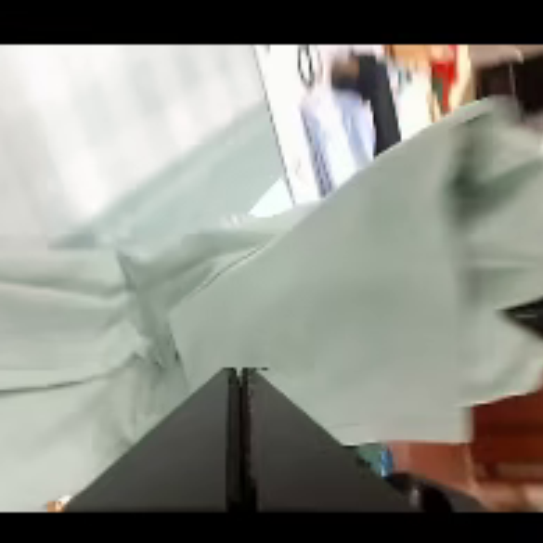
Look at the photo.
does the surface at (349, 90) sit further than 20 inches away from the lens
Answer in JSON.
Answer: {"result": true}
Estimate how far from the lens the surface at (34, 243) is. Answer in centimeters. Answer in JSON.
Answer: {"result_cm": 42.0}
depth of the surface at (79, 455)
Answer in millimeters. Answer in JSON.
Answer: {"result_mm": 441}
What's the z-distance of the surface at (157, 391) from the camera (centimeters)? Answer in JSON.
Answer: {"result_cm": 52.2}
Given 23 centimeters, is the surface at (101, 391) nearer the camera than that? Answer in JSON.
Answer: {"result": false}
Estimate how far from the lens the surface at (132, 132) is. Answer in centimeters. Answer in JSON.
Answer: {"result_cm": 52.1}
